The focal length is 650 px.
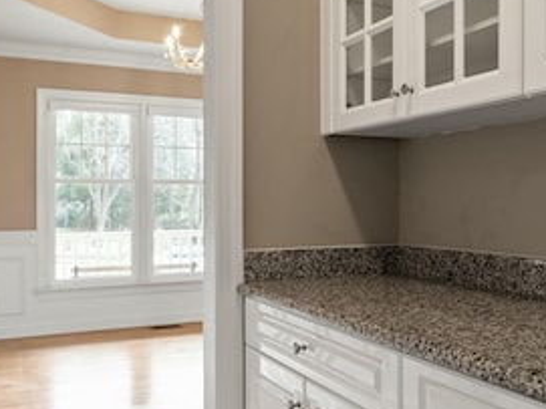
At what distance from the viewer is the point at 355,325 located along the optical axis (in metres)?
1.39

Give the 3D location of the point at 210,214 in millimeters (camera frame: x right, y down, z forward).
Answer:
(-198, 35, 2082)

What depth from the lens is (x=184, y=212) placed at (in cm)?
635

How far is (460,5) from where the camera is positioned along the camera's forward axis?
1605 mm

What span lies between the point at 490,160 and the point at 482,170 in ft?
0.14

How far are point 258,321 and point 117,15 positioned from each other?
4.09 metres

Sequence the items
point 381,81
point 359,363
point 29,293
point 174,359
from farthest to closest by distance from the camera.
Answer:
point 29,293
point 174,359
point 381,81
point 359,363

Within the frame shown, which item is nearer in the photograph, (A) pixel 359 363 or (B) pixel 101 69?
(A) pixel 359 363

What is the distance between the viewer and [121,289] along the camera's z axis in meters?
5.95

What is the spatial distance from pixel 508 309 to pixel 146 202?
4.92 m

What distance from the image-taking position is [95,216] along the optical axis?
5.97 meters

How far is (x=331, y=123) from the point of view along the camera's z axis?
2169 mm

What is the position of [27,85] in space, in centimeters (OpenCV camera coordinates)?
(-211, -101, 570)

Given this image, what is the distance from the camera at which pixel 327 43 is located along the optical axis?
7.19 ft

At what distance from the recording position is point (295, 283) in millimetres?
2064

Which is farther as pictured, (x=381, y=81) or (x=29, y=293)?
(x=29, y=293)

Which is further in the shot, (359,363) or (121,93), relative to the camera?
(121,93)

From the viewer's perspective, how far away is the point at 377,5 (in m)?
1.97

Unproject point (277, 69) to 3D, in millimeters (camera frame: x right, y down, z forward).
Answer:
(16, -442, 2154)

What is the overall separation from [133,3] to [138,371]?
2814mm

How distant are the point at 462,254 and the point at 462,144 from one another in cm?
35

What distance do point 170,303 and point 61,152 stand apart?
5.54 feet

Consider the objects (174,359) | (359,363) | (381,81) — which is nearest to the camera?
(359,363)
